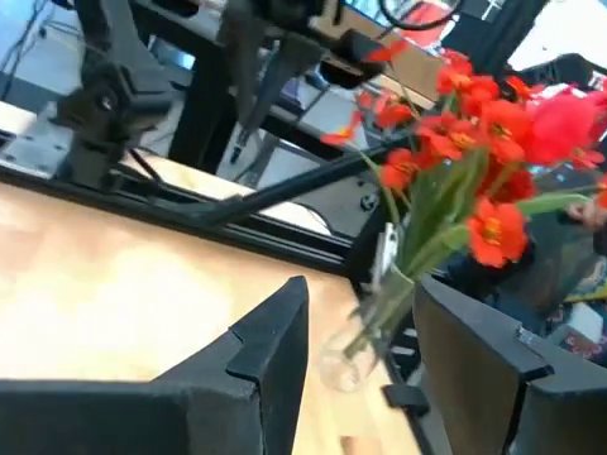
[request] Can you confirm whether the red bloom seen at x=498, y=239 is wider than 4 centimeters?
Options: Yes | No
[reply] No
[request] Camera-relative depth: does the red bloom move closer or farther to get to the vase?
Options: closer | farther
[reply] farther
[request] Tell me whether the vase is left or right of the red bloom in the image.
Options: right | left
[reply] left
